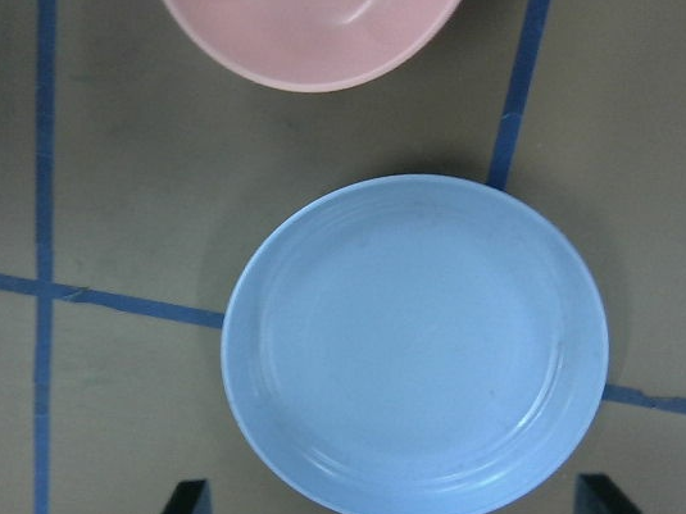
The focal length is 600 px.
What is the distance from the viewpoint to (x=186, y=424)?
360 mm

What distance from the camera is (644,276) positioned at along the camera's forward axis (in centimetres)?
31.0

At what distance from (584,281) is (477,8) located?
0.459 feet

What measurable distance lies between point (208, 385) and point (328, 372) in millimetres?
75

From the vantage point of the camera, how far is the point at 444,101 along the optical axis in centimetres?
29.6

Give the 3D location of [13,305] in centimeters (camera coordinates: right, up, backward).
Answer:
(-19.3, -2.9, -34.9)

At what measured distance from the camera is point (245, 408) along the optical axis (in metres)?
0.327

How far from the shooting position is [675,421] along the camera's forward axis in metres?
0.330

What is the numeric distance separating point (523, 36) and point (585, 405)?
18.8 cm

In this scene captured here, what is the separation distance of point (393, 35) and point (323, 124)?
0.064 meters

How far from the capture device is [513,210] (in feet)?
0.932

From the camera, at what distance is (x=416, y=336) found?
0.326 m

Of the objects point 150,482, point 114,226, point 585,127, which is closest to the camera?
point 585,127

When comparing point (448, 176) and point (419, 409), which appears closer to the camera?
point (448, 176)

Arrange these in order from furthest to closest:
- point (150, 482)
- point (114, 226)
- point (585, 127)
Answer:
point (150, 482) > point (114, 226) > point (585, 127)

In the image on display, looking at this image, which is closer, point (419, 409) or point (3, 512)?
point (419, 409)

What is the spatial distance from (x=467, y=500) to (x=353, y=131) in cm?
21.3

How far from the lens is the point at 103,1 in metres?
0.299

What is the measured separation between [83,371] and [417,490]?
210 mm

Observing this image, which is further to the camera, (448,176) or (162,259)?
(162,259)

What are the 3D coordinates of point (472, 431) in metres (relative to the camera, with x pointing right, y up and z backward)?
(0.073, -0.099, -0.335)

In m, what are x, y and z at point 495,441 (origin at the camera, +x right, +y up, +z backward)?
(0.086, -0.104, -0.332)

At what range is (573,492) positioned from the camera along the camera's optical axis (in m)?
0.355
